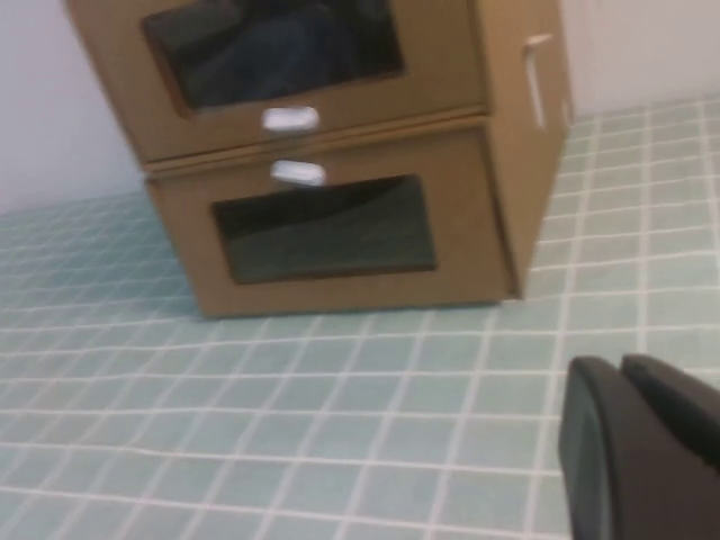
Say the depth of pixel <621, 270>. Answer in mm. Digits only.
=> 495
Distance of pixel <358, 20> from camera < 200mm? Answer yes or no.
=> no
Estimate how far from the lens pixel <487, 17> is. Answer in mm. Digits only.
=> 416
What is the distance between the camera and pixel <357, 140> (mm)? Digits only.
=> 465
I'd like the distance from the camera to pixel <439, 164>. Answer in mm. Digits only.
=> 458
